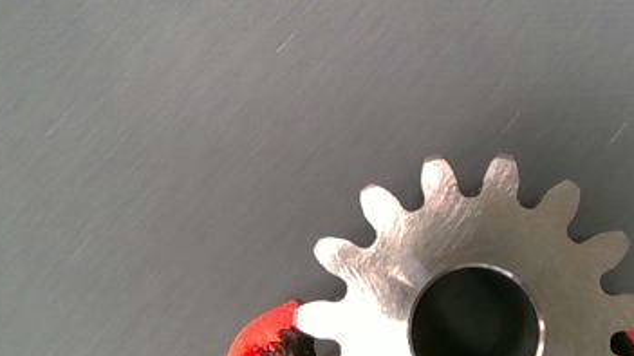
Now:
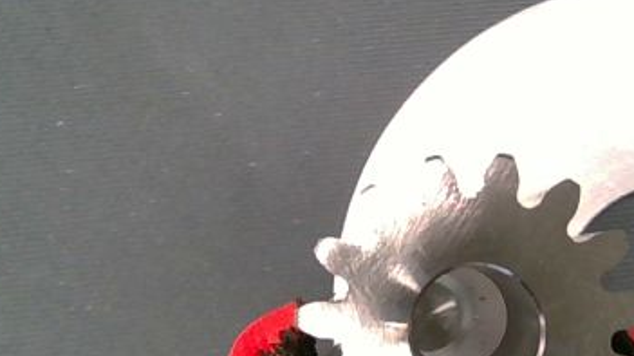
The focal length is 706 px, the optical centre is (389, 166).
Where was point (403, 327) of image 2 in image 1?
moved
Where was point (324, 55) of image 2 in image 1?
out of view
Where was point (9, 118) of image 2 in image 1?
[433, 134]
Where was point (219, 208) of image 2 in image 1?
out of view
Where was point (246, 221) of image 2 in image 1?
out of view
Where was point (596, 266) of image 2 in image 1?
on the gripper
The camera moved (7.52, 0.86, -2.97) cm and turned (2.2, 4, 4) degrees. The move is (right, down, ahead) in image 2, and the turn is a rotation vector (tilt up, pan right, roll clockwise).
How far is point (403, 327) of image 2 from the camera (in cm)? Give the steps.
Same point in image 1: it moved, so can't triangulate
Depth ≈ 8.0 cm
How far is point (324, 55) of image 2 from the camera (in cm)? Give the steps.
Same point in image 1: out of view, so can't triangulate
Depth ≈ 14.6 cm
